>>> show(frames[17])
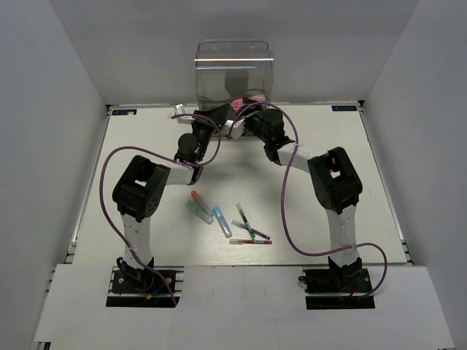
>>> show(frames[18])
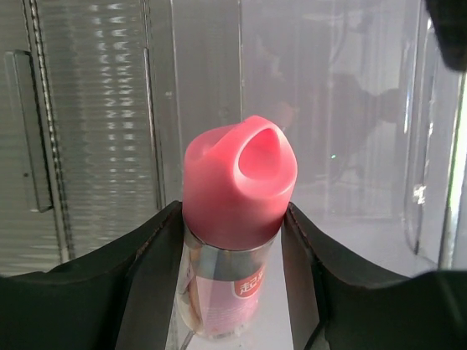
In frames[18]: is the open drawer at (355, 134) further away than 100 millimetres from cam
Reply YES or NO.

YES

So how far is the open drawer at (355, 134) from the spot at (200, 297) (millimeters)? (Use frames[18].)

about 217 millimetres

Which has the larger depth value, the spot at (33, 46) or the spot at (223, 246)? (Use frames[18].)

the spot at (33, 46)

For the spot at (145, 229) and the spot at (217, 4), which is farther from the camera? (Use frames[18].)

the spot at (217, 4)

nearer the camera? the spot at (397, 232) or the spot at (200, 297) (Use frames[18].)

the spot at (200, 297)

